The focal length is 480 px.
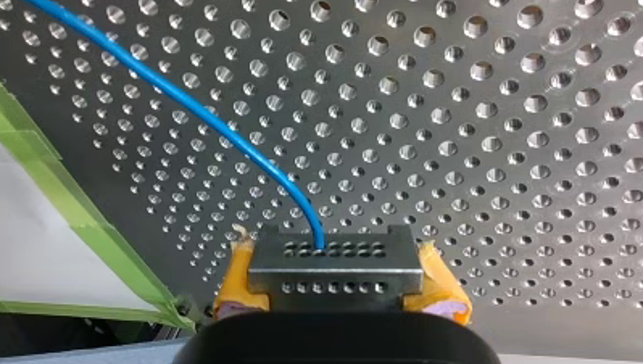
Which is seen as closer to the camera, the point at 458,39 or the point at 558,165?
the point at 458,39

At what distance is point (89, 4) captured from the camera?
0.236 meters

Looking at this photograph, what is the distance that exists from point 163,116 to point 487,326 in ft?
0.837

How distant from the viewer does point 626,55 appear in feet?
0.617

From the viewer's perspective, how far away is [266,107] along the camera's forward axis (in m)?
0.252

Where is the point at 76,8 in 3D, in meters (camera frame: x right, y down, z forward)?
(-0.119, -0.084, 0.240)

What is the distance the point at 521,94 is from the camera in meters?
0.210

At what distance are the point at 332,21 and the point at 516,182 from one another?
0.121 meters

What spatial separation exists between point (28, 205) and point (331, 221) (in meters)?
0.250

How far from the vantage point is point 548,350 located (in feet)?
1.112

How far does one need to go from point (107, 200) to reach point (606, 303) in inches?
13.24

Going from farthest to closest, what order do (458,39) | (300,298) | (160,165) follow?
(160,165), (458,39), (300,298)

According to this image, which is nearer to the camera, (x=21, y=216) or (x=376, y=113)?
(x=376, y=113)

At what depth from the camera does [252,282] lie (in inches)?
4.47

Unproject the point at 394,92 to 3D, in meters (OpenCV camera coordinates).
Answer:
(0.034, -0.042, 0.226)

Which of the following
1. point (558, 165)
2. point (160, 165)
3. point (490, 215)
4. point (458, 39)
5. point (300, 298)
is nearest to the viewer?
point (300, 298)

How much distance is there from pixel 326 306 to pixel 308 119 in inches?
5.86

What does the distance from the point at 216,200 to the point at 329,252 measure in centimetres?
21.1

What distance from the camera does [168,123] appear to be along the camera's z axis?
0.912 ft

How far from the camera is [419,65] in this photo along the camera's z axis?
0.213 meters

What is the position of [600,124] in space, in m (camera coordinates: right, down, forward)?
(0.121, -0.025, 0.210)

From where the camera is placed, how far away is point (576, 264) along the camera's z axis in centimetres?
27.4

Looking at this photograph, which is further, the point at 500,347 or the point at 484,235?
the point at 500,347
